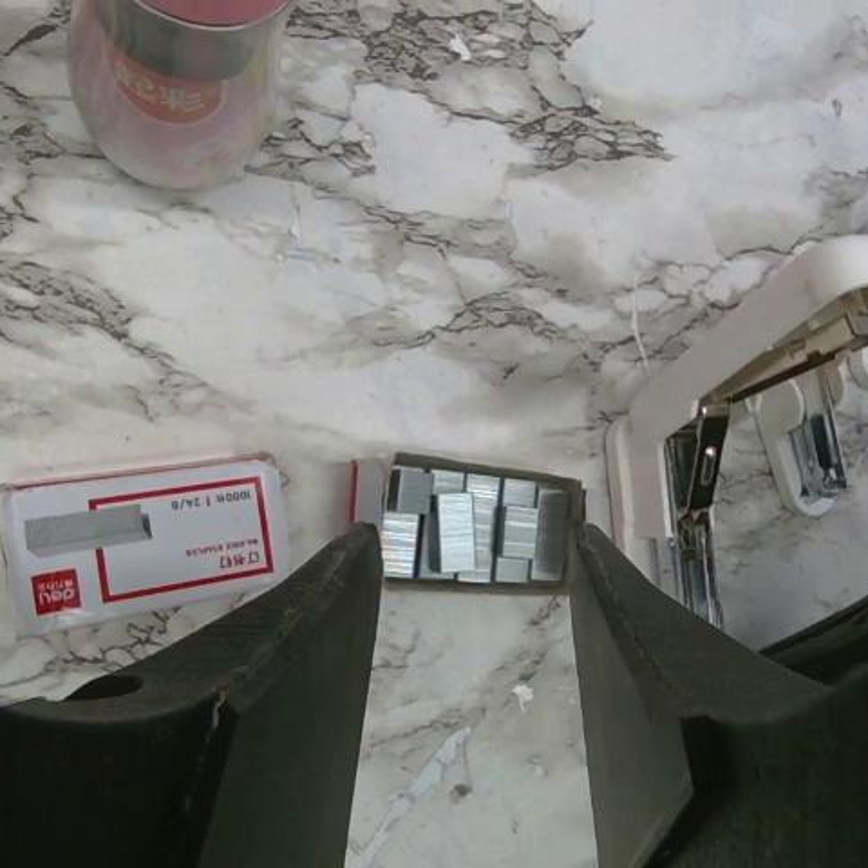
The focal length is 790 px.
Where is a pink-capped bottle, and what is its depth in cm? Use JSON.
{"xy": [170, 58], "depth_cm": 15.7}
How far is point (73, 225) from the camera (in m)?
0.21
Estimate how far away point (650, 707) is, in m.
0.07
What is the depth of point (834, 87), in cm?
35.2
